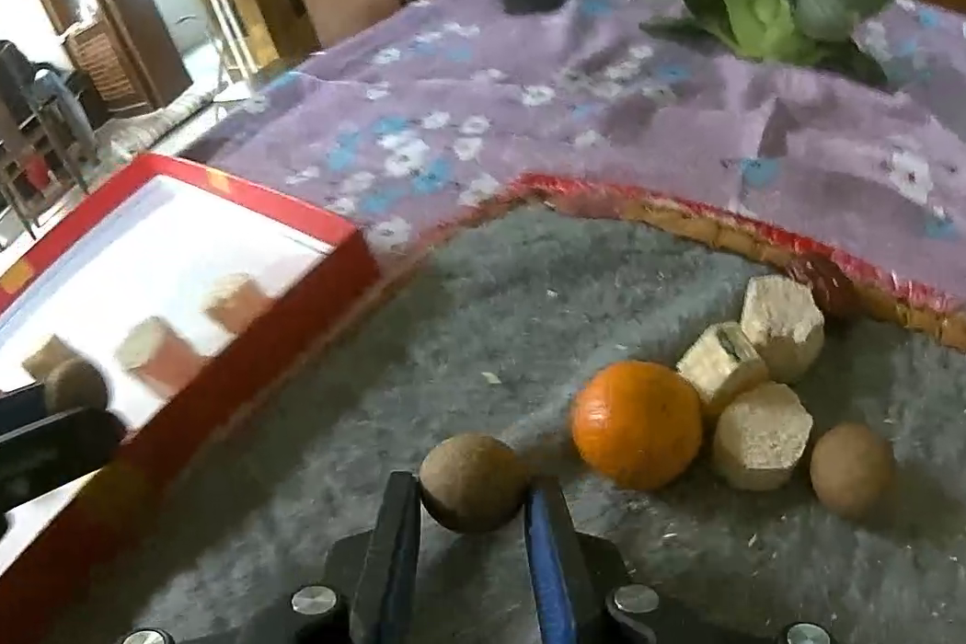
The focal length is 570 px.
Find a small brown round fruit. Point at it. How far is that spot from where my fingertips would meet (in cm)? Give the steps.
Where the fingertips would meet: at (467, 505), depth ≈ 12.9 cm
Small brown round fruit: at (474, 481), depth ≈ 11.4 cm
Ahead = object depth - fingertip depth = 11.4 - 12.9 = -1.5 cm
Right of the fingertips ≈ 0.1 cm
Down from the fingertips ≈ -0.9 cm
Distance = sqrt(ahead^2 + right^2 + down^2) = sqrt((-1.5)^2 + 0.1^2 + (-0.9)^2) = 1.8 cm
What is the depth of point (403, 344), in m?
0.197
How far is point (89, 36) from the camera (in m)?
2.928
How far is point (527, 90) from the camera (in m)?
0.318
